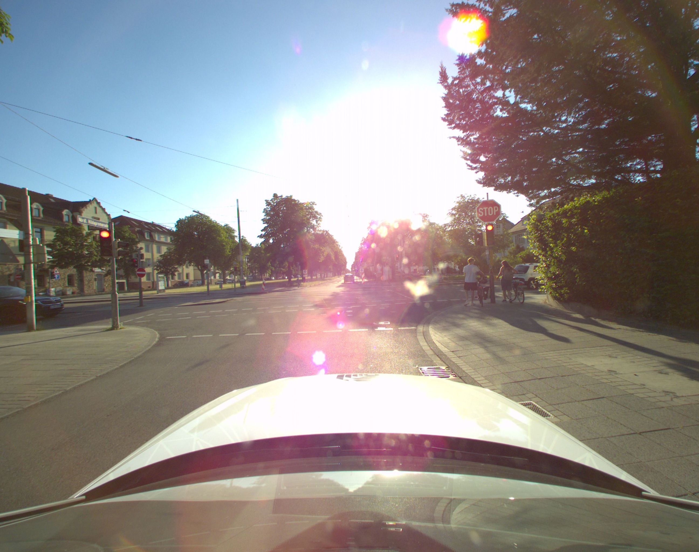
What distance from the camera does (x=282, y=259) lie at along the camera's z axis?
36.2 m

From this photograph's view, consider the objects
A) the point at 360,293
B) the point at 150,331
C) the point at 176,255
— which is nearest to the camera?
the point at 150,331

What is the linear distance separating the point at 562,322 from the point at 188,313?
1372 centimetres

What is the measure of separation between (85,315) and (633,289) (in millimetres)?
20531

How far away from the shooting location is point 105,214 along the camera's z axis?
166 feet

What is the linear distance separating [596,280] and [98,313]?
20.1 m

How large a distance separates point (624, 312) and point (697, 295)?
143 cm

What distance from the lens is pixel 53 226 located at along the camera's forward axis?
137 feet

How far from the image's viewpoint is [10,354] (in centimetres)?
532

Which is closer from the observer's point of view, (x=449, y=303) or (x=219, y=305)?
(x=449, y=303)

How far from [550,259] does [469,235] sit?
2837 cm

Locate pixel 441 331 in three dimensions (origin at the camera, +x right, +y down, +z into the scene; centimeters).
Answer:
(215, 138, 645)

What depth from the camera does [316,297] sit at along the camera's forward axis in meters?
16.0

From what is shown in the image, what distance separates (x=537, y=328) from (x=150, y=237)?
77.6 metres

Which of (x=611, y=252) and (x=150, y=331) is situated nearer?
(x=611, y=252)

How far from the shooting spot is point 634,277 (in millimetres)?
5414

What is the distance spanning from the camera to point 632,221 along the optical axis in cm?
517

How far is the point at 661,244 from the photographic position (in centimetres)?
476

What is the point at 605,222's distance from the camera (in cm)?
568

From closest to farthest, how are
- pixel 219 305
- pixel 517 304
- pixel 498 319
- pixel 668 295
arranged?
pixel 668 295 < pixel 498 319 < pixel 517 304 < pixel 219 305

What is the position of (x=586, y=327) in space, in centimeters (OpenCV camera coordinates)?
(492, 110, 555)

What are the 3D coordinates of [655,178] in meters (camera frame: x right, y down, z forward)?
(5.58, -1.76, 4.85)

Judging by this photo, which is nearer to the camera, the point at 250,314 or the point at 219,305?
the point at 250,314
